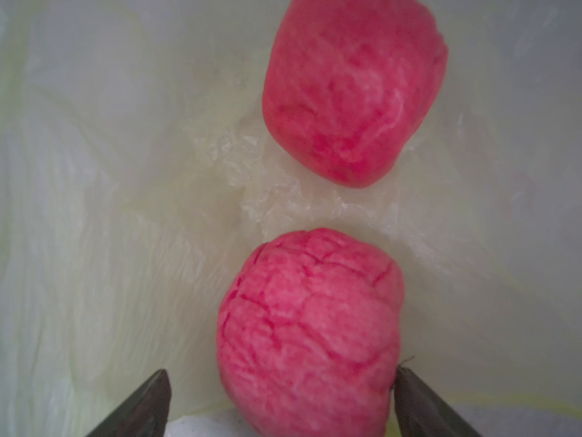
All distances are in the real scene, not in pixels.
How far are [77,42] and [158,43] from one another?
5.8 cm

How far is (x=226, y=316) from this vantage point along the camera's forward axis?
0.09 meters

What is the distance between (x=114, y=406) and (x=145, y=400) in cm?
7.9

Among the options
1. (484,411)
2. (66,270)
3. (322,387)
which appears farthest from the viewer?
(66,270)

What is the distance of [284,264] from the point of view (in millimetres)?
93

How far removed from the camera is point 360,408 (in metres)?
0.07

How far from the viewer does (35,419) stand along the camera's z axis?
12.2cm

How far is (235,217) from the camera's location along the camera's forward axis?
13.5 centimetres

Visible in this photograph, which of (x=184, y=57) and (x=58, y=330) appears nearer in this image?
(x=58, y=330)

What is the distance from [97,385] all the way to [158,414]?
0.250 feet

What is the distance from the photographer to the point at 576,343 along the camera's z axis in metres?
0.12

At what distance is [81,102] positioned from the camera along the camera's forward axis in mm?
157

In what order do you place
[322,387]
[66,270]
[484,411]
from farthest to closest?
[66,270], [484,411], [322,387]

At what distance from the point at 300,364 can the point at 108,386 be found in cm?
11.7

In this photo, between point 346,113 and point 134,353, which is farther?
point 134,353

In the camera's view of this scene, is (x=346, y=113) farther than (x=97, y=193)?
No

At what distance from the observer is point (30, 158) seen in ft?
0.49

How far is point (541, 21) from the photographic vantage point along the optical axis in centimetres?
15.4

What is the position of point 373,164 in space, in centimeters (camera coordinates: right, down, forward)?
(3.0, -1.8, 9.1)

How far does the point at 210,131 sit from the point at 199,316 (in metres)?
0.10

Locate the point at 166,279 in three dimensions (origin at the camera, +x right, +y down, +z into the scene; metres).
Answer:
(-0.069, 0.032, 0.134)

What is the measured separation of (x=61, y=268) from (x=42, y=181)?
53mm

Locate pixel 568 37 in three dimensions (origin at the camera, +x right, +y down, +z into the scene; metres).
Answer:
(0.158, -0.096, 0.151)
